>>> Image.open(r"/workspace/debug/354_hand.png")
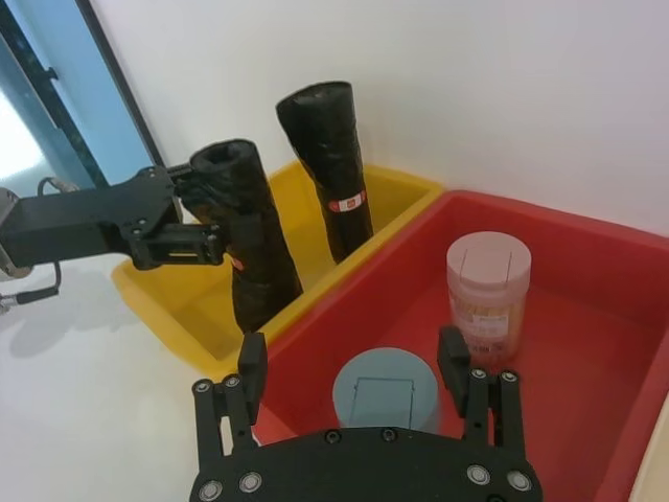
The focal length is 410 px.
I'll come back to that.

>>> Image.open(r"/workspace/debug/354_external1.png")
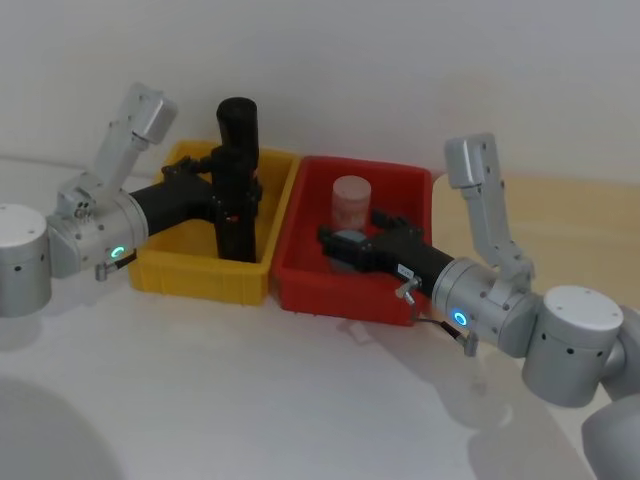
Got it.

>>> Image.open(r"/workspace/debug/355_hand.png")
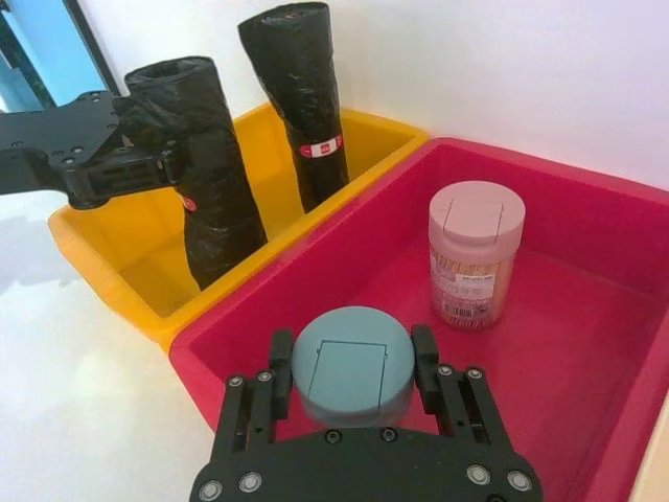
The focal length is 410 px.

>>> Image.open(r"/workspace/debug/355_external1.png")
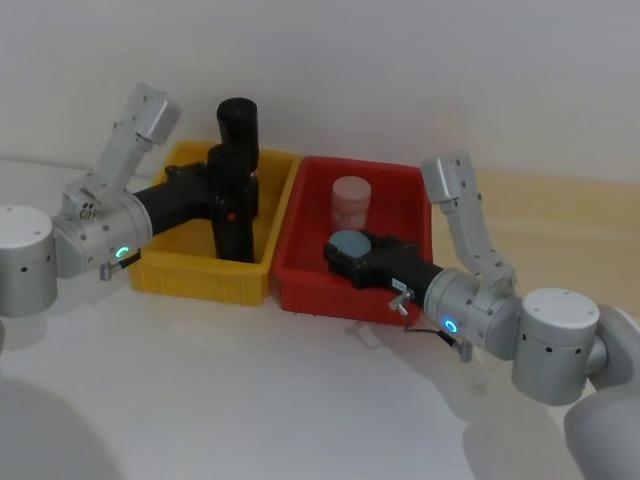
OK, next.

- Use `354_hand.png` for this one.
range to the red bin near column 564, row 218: 29 cm.
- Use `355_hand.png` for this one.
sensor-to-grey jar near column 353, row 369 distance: 15 cm.
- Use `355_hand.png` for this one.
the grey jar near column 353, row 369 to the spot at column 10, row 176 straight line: 19 cm.
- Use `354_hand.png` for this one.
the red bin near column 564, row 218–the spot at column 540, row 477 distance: 17 cm.
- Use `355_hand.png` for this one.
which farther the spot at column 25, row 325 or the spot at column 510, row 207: The spot at column 25, row 325.
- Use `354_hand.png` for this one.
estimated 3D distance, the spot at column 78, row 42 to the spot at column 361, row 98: 89 cm.
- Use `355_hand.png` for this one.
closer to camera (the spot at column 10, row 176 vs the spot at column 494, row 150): The spot at column 10, row 176.
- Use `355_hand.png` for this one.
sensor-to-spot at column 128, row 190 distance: 20 cm.
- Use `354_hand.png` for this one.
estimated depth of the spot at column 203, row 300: 39 cm.
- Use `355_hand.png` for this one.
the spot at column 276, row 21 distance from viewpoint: 25 cm.
